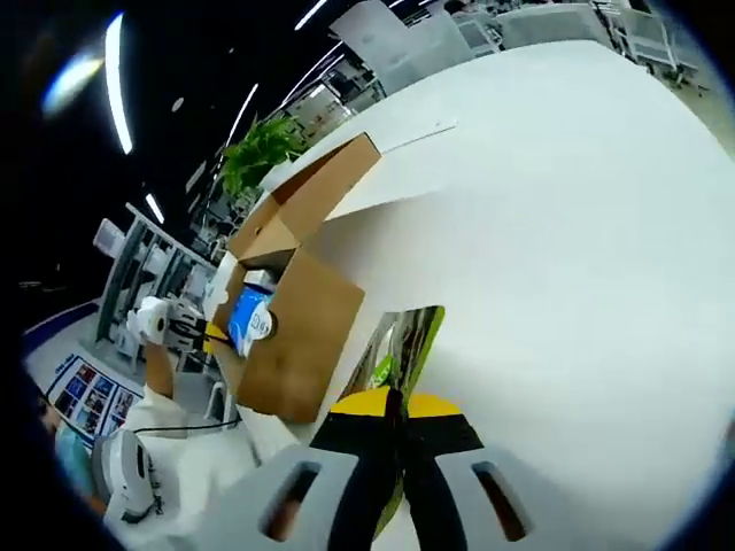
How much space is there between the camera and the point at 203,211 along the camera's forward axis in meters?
4.21

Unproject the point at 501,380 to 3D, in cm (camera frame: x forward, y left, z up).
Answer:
(13.3, -7.3, -6.5)

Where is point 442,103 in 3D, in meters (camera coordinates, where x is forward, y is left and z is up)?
(0.424, -0.122, 0.391)

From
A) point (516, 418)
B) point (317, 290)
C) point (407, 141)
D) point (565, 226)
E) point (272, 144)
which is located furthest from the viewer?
point (272, 144)

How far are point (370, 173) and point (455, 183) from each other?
22.1 cm

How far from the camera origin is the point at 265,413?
0.563ft

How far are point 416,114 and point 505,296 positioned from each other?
1.698 ft

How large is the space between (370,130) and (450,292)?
2.140 ft

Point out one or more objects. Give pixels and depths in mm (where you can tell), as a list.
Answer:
- open box (293,321): 196 mm
- white table (574,231): 143 mm
- green packet (402,344)

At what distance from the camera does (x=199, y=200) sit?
403.7 centimetres

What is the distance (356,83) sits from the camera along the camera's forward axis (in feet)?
13.14

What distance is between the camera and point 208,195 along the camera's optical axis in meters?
4.17

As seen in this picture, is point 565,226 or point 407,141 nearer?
point 565,226

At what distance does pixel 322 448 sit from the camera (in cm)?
6.1

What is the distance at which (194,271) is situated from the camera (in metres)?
1.95

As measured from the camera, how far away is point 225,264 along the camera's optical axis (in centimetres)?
126.2

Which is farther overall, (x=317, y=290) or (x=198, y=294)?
(x=198, y=294)

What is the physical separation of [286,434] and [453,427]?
25.2 centimetres
